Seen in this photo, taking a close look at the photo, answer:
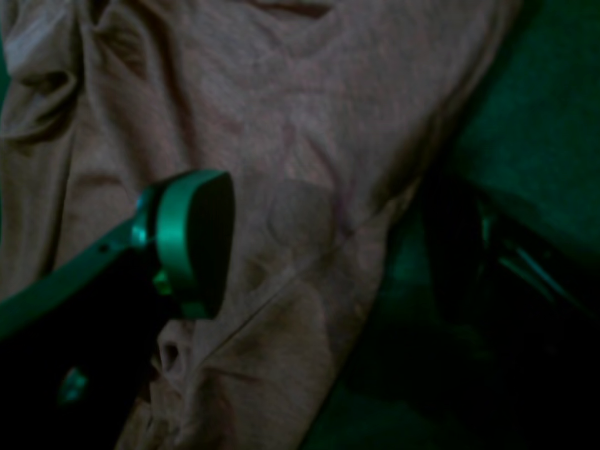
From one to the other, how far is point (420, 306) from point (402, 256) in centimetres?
1.9

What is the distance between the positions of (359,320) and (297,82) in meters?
0.09

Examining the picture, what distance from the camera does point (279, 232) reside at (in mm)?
138

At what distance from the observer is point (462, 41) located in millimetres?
97

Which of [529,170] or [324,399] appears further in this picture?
[324,399]

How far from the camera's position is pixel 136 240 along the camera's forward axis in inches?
2.90

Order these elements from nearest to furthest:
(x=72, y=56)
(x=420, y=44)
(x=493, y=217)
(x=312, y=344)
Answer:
(x=493, y=217) < (x=420, y=44) < (x=312, y=344) < (x=72, y=56)

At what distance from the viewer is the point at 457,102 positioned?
102mm

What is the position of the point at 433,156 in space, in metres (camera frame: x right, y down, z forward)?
(0.044, -0.023, 0.110)

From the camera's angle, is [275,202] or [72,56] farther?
[72,56]

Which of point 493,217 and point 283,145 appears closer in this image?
point 493,217

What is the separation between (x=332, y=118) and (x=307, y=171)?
2.1 cm

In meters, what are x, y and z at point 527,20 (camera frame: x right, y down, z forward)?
(0.063, -0.056, 0.089)

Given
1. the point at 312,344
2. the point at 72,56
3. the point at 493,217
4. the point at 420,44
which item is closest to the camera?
the point at 493,217

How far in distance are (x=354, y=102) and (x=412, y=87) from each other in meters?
0.02

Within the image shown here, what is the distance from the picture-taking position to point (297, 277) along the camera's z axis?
0.14 metres

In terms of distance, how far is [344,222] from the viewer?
125 millimetres

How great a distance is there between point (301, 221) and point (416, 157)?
1.88 inches

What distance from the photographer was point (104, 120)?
0.17m

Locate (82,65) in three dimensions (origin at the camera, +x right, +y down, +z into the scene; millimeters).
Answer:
(-121, -89, 200)

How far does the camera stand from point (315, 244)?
13.2 cm

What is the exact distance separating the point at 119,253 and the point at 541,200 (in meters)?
0.11

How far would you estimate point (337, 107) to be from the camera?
4.77 inches
